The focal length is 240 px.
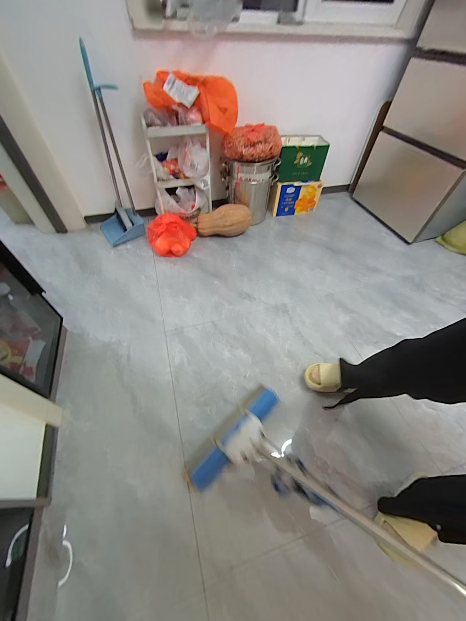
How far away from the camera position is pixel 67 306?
1.086m

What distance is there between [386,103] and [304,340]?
1580 millimetres

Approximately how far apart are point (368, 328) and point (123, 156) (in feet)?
4.565

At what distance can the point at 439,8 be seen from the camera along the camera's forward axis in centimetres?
119.1

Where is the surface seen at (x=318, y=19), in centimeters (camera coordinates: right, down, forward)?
(40.6, -138.2, 111.9)

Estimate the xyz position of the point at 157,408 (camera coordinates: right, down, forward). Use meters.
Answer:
(-0.277, 0.357, 0.862)

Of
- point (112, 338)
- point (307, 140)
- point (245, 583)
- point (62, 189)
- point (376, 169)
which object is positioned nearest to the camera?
point (245, 583)

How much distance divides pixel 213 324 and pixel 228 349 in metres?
0.145

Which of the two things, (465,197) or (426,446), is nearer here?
(426,446)

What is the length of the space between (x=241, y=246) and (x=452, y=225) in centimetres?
128.9

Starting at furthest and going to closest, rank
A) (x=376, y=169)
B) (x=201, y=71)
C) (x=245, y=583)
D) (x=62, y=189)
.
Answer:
(x=376, y=169) > (x=62, y=189) > (x=201, y=71) > (x=245, y=583)

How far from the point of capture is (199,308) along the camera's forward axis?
1140 mm

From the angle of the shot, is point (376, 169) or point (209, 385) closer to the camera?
point (209, 385)

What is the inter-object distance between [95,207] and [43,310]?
2.625 feet

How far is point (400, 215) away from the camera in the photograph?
1.775 metres

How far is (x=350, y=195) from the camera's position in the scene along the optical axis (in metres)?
1.743

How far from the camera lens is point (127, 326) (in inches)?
42.07

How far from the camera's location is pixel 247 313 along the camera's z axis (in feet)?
3.682

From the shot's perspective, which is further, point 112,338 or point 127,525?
point 112,338

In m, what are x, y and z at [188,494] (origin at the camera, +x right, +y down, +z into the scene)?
(-0.135, 0.561, 0.717)

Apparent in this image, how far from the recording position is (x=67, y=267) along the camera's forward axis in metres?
1.241

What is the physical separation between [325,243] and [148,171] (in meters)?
1.112

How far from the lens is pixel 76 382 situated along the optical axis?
0.917 metres
